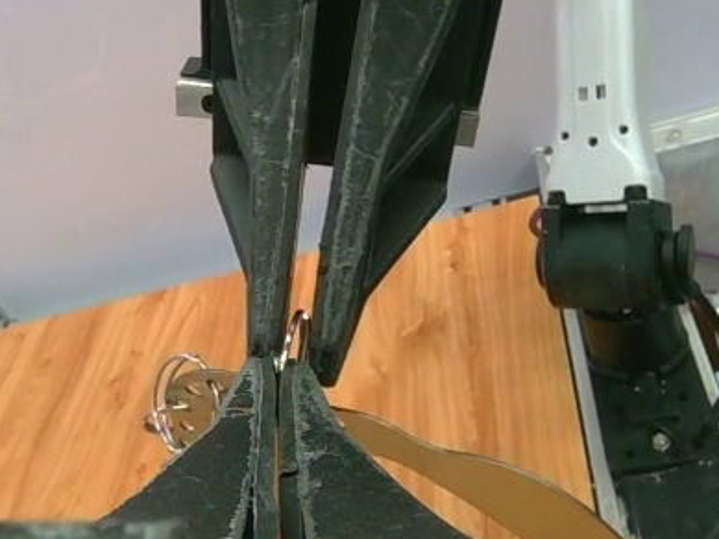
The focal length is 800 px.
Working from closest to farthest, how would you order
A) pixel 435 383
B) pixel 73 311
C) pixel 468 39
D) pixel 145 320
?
pixel 468 39, pixel 435 383, pixel 145 320, pixel 73 311

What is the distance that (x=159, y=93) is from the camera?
82.7 cm

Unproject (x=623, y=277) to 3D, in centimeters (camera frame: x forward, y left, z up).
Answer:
(49.4, -15.7, -0.5)

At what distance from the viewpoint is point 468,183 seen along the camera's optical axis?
876 mm

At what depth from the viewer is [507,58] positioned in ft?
2.578

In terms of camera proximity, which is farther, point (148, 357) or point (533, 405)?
point (148, 357)

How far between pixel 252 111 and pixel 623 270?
0.384 meters

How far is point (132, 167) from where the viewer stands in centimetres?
88.6

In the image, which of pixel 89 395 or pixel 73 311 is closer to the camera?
pixel 89 395

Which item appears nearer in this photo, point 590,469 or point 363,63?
point 363,63

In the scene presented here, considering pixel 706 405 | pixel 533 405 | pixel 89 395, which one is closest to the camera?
pixel 706 405

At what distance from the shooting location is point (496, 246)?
2.481 ft

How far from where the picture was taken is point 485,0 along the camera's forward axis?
181 mm

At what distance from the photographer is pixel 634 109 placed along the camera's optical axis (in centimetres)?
49.7

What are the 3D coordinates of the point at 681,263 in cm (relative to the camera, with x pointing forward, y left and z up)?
(49.9, -19.2, 0.4)

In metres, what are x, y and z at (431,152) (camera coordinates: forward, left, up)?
(0.196, -0.017, 0.028)

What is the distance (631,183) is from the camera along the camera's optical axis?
49.5 centimetres

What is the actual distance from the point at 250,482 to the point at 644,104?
476mm

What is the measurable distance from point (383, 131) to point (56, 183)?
835 mm

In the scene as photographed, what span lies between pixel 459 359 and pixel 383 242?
49.1 cm

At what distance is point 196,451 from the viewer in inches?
3.87

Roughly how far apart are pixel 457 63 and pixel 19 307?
0.975 metres

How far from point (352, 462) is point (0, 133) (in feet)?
2.912
